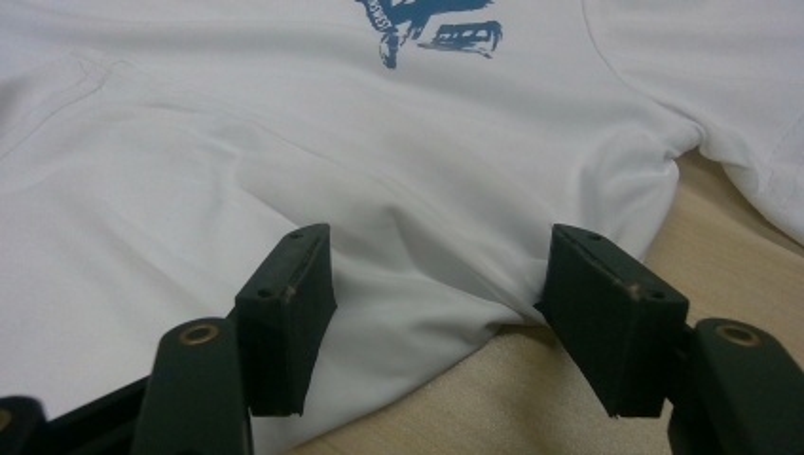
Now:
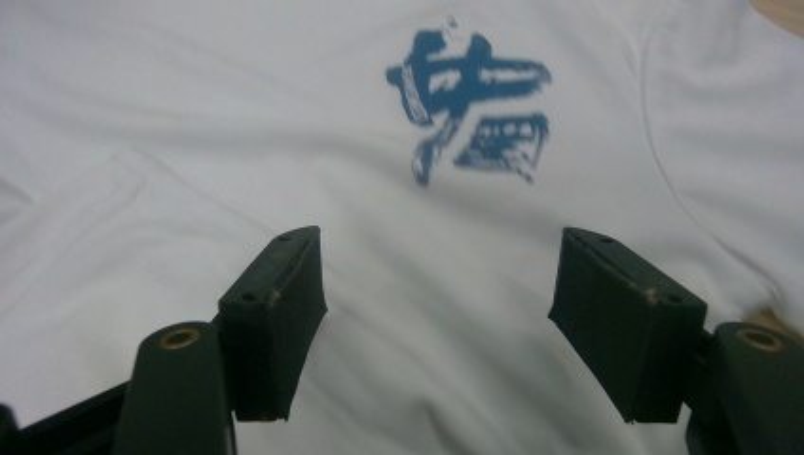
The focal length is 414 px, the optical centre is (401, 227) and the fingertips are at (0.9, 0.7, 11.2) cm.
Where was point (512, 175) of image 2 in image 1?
[474, 54]
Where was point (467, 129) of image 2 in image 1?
[428, 32]
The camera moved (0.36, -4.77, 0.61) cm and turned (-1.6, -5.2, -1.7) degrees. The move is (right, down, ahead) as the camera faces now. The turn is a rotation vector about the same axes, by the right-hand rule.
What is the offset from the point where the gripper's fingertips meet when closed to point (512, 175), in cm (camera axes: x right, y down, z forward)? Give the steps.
Match in image 1: (474, 54)
Lens distortion: small
Without the rotation = (474, 54) rotated by (1.6, 5.2, 1.7) degrees = (520, 39)
Parallax in y = 39 - 175 = -136 px
Pixels from centre = 39 - 227 = -188 px
Depth = (focal length * move down - pixels from centre * move ahead) / parallax = (414 * (-4.77) - (-188) * 0.61) / (-136) = (-1974.78 - (-114.68)) / (-136) = -1860.1 / (-136) = 13.7 cm
Right of the camera = (x - centre x) * depth / focal length = (512 - 401) * 13.7 / 414 = 3.7 cm
Down from the camera = (y - centre y) * depth / focal length = (175 - 227) * 13.7 / 414 = -1.7 cm
Offset = (right, down, depth) - fingertips = (3.7, -1.7, 13.7) - (0.9, 0.7, 11.2) = (2.8, -2.4, 2.5) cm
Between the fingers? no
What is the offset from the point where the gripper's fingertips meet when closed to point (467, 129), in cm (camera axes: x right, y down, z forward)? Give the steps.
Match in image 1: (428, 32)
Lens distortion: small
Without the rotation = (428, 32) rotated by (1.6, 5.2, 1.7) degrees = (473, 17)
Parallax in y = 17 - 129 = -112 px
Pixels from centre = 17 - 227 = -210 px
Depth = (focal length * move down - pixels from centre * move ahead) / parallax = (414 * (-4.77) - (-210) * 0.61) / (-112) = (-1974.78 - (-128.1)) / (-112) = -1846.68 / (-112) = 16.5 cm
Right of the camera = (x - centre x) * depth / focal length = (467 - 401) * 16.5 / 414 = 2.6 cm
Down from the camera = (y - centre y) * depth / focal length = (129 - 227) * 16.5 / 414 = -3.9 cm
Offset = (right, down, depth) - fingertips = (2.6, -3.9, 16.5) - (0.9, 0.7, 11.2) = (1.7, -4.6, 5.3) cm
Between the fingers? no
